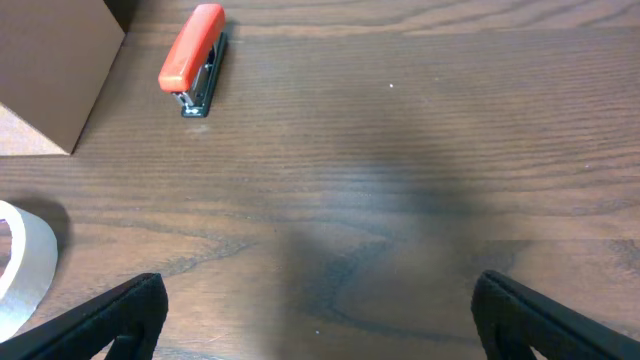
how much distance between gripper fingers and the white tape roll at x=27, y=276 18.5 centimeters
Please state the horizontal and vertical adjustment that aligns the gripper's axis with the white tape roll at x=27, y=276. 16.3 centimeters to the left, 5.4 centimeters down
